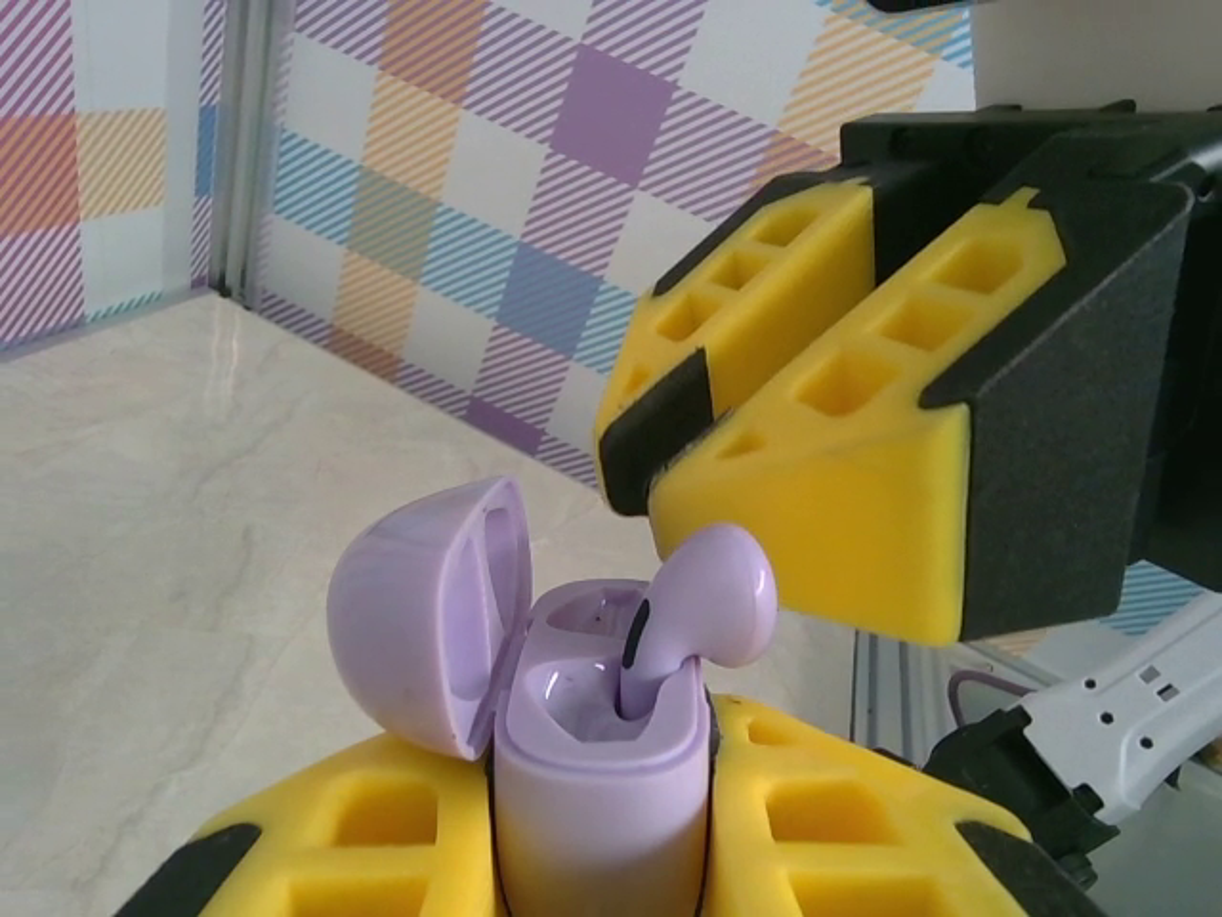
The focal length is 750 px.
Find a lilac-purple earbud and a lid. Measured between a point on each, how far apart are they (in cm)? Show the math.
Lilac-purple earbud: at (711, 600), depth ≈ 7.6 cm
Lid: at (430, 587), depth ≈ 6.5 cm
Offset across the image ≈ 2.6 cm
Depth offset = 7.6 - 6.5 = 1.1 cm
Total distance = √(offset across the image² + depth offset²) = √(2.6² + 1.1²) = 2.8 cm
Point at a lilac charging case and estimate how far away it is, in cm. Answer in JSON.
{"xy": [447, 654], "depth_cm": 6.5}
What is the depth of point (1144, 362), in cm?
8.6
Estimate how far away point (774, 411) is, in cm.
9.3
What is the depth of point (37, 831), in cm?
33.9
